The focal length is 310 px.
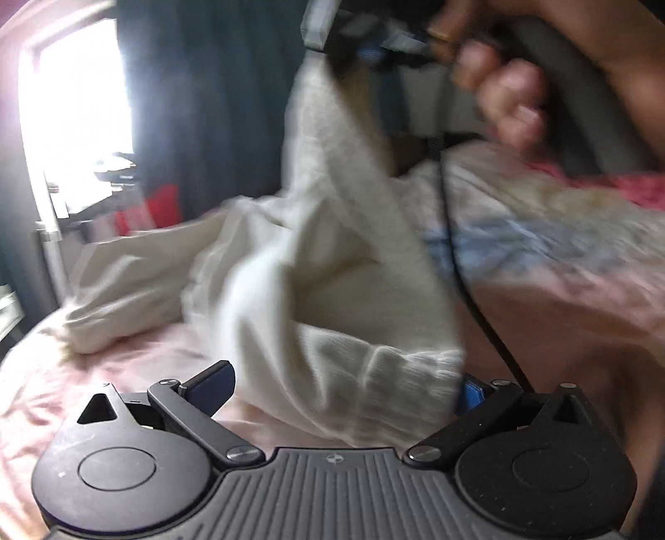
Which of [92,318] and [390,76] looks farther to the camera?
[390,76]

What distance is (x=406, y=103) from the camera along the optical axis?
1741mm

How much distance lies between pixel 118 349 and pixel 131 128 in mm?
1546

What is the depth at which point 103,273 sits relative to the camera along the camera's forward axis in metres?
0.459

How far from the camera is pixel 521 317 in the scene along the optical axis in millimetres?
262

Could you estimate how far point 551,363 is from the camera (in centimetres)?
20.0

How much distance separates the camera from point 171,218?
1.181m

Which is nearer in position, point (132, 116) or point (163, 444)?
point (163, 444)

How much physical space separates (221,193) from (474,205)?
138.3 centimetres

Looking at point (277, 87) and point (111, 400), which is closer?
point (111, 400)

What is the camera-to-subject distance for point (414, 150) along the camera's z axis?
155.2 cm

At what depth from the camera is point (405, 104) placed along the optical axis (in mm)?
1741

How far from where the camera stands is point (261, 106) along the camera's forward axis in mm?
1476

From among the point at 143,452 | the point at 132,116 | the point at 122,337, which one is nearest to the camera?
the point at 143,452

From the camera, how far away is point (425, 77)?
1.562 metres

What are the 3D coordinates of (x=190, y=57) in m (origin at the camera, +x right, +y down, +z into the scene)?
(-0.810, -1.258, 1.220)

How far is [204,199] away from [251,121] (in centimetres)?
50.3

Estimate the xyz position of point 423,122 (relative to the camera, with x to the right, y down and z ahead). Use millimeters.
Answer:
(559, -1047, 1750)

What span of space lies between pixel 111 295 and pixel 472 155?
3.167 ft

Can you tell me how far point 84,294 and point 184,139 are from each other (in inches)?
50.38

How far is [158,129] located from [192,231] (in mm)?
1302

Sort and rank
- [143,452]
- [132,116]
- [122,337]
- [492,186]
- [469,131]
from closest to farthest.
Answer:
[143,452] < [122,337] < [492,186] < [132,116] < [469,131]

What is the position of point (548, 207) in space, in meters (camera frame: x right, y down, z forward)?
(0.440, -0.159, 0.518)
